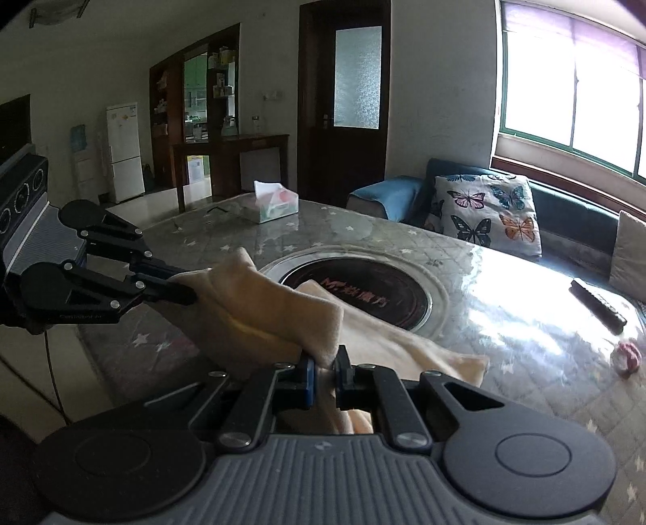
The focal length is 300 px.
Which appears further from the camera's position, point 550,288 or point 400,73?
point 400,73

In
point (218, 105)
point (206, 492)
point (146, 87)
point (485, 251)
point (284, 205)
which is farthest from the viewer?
point (146, 87)

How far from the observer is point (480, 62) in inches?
54.09

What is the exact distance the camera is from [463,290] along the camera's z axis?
1.527ft

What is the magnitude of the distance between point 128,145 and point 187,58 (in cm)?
149.3

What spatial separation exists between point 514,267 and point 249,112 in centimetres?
289.3

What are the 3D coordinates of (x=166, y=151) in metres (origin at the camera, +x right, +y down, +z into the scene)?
(-2.396, -1.994, 3.898)

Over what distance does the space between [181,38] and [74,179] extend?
2.49m

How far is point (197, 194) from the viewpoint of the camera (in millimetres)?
3711

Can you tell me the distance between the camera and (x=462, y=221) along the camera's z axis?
4.707 feet

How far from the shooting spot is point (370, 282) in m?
0.49

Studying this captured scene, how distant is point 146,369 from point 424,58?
89.36 inches

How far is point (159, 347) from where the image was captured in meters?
0.33

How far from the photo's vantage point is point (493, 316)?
40.0 cm

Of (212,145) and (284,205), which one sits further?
(212,145)

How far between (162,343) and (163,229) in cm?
44.3

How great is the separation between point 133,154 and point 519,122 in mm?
4693

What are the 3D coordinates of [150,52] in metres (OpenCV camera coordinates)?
(-2.659, -3.540, 3.069)

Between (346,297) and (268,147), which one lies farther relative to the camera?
(268,147)

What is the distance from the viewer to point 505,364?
0.31 meters

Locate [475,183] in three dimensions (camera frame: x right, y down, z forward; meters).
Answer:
(0.887, -0.559, 1.507)

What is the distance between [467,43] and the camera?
1.35 meters

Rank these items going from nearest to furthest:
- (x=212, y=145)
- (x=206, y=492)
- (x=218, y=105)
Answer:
(x=206, y=492) → (x=212, y=145) → (x=218, y=105)
